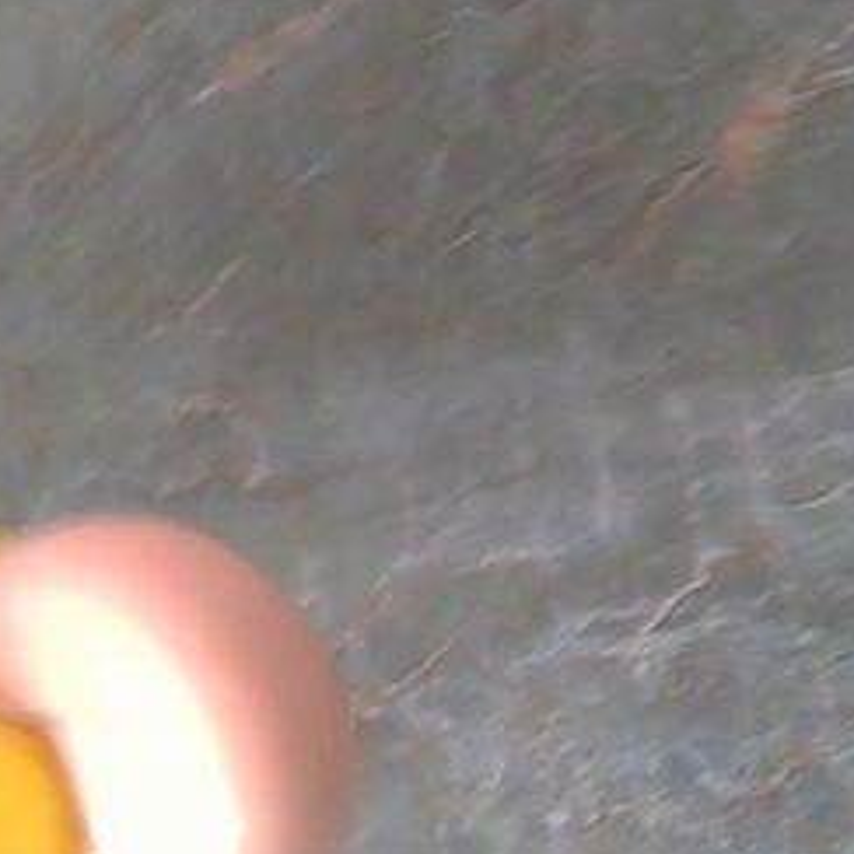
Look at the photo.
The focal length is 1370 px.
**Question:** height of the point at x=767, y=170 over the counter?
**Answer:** 0.000 metres

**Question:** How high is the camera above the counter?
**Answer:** 0.186 metres

